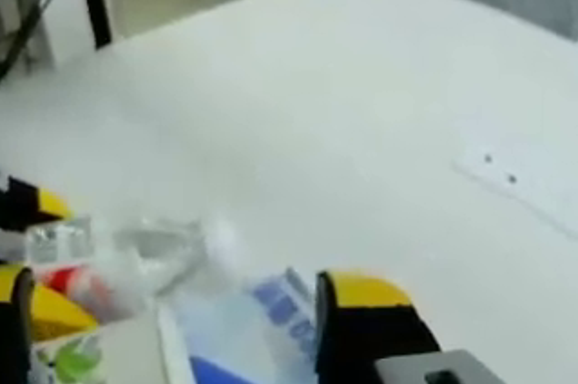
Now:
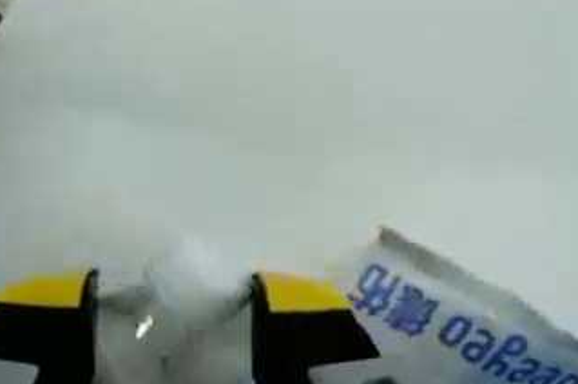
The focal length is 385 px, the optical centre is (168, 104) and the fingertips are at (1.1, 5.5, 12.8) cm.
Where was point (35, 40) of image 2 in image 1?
[144, 74]
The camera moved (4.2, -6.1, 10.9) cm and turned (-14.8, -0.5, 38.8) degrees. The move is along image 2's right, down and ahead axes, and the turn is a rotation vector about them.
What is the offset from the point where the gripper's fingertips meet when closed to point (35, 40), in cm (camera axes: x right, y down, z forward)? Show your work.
In image 1: (144, 74)
Lens distortion: too large to triangulate
Depth ≈ 32.9 cm
Right of the camera ≈ -12.0 cm
Down from the camera ≈ -5.8 cm
Offset = (right, down, depth) − fingertips = (-12.0, -5.8, 32.9) − (1.1, 5.5, 12.8) = (-13.1, -11.3, 20.1) cm
Would the fingertips close on that exact spot? no
